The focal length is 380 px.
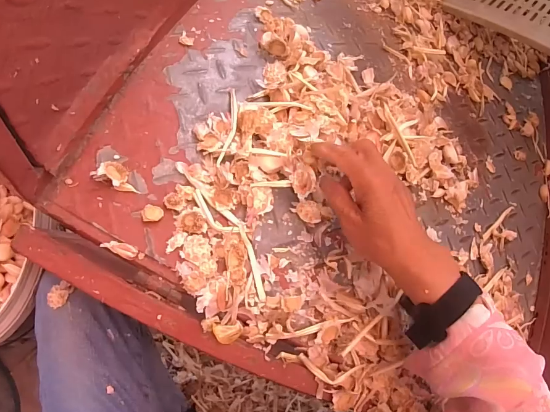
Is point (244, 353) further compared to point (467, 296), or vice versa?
point (244, 353)

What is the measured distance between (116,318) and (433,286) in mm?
315

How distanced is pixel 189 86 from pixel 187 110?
30mm

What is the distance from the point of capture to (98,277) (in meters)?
0.292

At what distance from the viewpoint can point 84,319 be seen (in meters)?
0.340

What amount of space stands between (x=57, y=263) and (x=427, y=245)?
1.021ft

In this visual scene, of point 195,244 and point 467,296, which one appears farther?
point 195,244

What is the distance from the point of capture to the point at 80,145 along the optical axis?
323mm

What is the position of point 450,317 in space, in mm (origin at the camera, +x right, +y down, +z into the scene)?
(141, 86, 267)

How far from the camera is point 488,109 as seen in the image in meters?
0.528

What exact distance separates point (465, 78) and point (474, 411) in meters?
0.477

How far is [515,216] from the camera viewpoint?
18.75 inches

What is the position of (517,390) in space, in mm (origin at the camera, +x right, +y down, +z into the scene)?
(188, 134, 215)

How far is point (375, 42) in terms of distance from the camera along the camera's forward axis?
50.5 centimetres

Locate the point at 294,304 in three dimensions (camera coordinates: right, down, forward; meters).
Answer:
(0.019, 0.088, 0.335)

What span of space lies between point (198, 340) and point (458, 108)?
0.477m

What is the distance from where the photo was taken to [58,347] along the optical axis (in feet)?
1.055

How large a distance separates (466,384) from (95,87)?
40.1 cm

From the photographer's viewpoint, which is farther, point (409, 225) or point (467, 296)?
point (409, 225)

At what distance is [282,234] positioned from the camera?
1.198ft

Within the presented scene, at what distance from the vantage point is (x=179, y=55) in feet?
1.292
